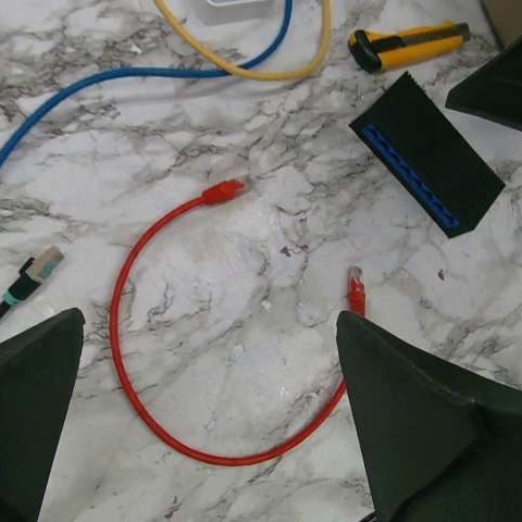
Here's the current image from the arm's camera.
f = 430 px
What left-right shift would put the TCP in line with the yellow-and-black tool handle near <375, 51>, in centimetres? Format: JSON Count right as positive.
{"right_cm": 14.0}
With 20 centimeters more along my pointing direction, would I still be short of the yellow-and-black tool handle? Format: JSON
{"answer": true}
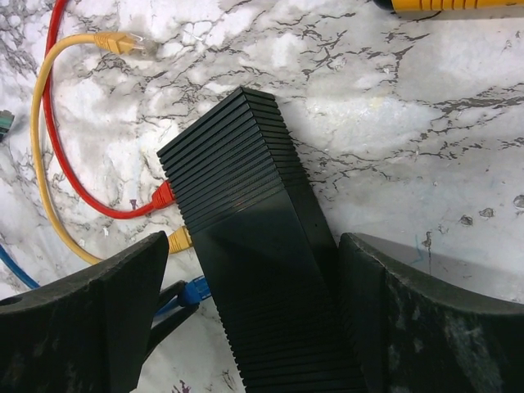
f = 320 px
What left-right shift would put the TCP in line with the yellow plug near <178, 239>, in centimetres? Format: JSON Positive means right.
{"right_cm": -4.5}
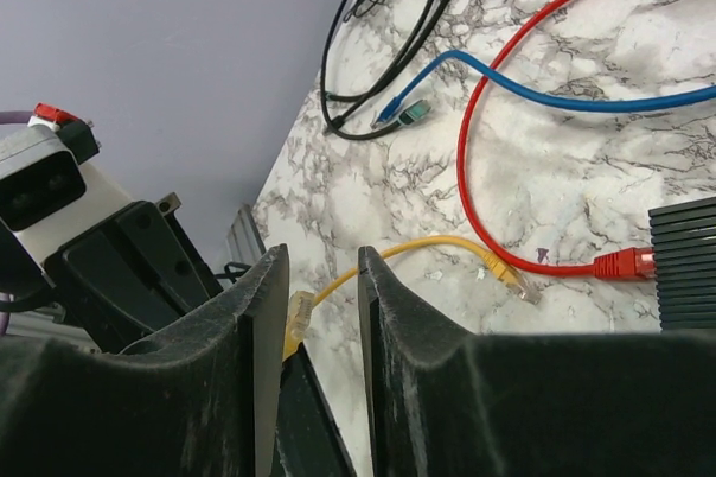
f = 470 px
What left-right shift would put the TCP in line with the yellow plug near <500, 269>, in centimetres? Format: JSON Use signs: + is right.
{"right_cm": 10.3}
